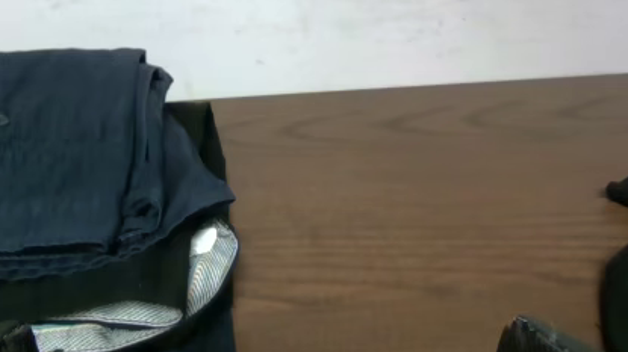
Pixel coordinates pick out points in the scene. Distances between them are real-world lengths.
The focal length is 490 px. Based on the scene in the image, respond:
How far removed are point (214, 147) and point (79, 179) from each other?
6.01 inches

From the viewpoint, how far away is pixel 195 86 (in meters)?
0.58

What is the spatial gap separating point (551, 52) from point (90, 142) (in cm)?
55.6

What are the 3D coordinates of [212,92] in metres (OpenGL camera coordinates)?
(-0.125, 0.102, -0.592)

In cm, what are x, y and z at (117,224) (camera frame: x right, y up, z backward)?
(-11.0, -2.7, -26.5)

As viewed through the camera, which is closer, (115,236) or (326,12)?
(115,236)

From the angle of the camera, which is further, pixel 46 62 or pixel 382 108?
pixel 382 108

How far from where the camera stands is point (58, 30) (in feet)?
1.72

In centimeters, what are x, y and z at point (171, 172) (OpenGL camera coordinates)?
(-9.1, 0.2, -30.8)

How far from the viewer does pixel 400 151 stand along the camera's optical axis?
488mm

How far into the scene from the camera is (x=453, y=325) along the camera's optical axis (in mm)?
308

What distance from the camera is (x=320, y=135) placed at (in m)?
0.52

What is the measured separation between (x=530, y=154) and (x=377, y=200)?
0.17 metres

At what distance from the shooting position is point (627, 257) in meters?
0.36

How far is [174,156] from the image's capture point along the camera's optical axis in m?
0.32

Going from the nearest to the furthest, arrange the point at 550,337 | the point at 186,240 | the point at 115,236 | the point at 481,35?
the point at 550,337
the point at 115,236
the point at 186,240
the point at 481,35

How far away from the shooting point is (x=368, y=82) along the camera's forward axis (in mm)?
613

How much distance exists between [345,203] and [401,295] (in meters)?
0.11

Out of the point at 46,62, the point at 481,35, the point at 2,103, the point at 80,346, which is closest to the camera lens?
the point at 80,346

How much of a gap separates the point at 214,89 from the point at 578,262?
0.42 metres

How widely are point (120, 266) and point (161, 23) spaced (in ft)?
1.19

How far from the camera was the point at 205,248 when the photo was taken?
0.968 ft

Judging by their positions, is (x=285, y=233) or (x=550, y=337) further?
(x=285, y=233)
